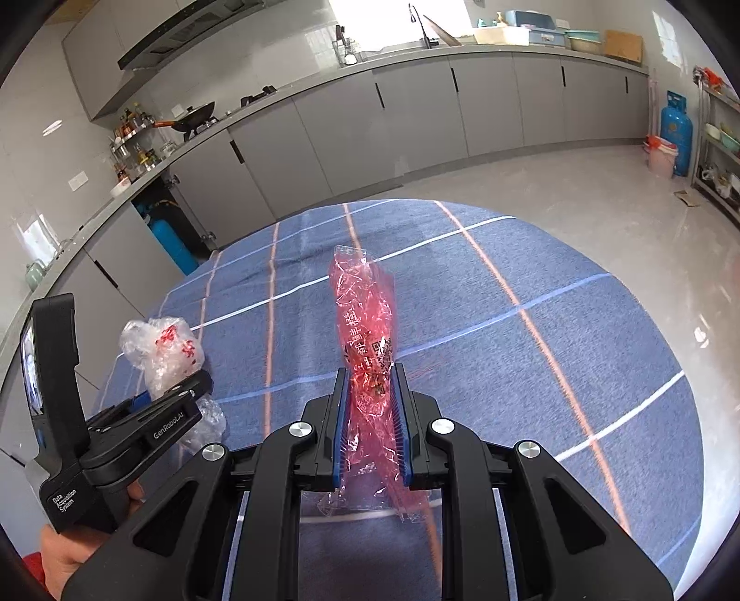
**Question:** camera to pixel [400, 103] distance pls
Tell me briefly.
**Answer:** The camera is 122.5 cm from pixel [400, 103].

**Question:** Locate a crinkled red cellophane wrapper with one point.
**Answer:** [366, 324]

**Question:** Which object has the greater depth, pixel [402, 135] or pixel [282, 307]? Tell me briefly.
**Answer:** Pixel [402, 135] is farther.

